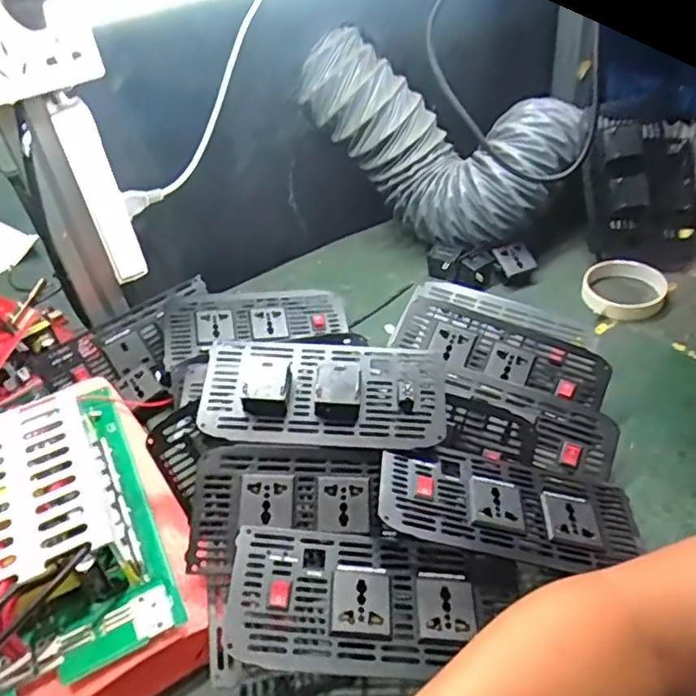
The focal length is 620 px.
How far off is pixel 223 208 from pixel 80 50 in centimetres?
27.7

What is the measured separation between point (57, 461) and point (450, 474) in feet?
0.920

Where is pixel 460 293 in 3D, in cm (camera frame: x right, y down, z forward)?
(11.5, -5.6, 63.0)

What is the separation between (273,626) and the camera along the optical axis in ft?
1.255

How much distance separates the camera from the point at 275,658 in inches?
14.54

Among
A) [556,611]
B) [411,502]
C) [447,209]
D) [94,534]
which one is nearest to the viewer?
[556,611]

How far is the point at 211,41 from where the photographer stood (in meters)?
0.598

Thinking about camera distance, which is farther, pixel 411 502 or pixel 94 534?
pixel 411 502

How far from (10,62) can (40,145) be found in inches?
3.57

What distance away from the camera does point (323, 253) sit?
0.782 meters

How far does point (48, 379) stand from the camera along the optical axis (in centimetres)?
60.7

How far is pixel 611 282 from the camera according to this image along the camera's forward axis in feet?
2.232

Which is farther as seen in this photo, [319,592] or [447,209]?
[447,209]

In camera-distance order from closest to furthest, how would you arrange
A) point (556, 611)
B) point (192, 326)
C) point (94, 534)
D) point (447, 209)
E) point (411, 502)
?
1. point (556, 611)
2. point (94, 534)
3. point (411, 502)
4. point (192, 326)
5. point (447, 209)

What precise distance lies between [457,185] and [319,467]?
1.242 ft

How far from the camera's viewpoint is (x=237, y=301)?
2.171 feet

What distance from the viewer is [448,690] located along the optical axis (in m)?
0.302

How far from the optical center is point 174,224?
2.324ft

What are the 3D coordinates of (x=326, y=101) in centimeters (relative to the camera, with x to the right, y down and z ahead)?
(-2.4, -27.0, 67.6)

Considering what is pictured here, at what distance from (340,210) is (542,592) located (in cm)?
54.3

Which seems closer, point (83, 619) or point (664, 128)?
point (83, 619)

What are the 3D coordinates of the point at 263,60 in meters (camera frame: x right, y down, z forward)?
(-0.088, -0.298, 0.642)

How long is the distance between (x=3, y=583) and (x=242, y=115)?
50.7 cm
